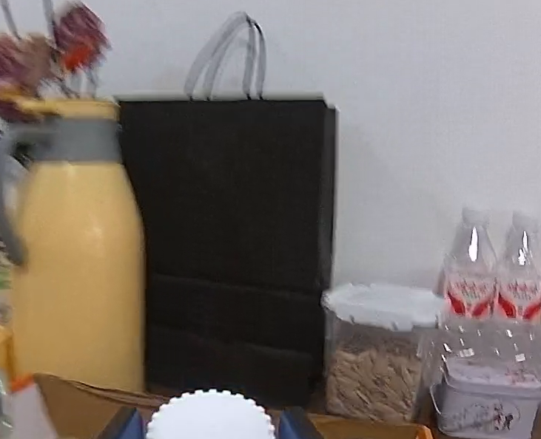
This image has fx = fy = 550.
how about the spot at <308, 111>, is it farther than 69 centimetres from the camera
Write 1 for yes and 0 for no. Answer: 0
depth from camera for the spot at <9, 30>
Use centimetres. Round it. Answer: Maybe 75 centimetres.
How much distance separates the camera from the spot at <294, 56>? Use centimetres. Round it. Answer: The spot at <294, 56> sits about 66 centimetres away.
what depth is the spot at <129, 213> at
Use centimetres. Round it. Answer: Its depth is about 52 centimetres.
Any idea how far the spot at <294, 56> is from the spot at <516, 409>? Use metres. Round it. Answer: The distance is about 0.47 metres.
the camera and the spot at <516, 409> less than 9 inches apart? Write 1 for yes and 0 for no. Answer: 0
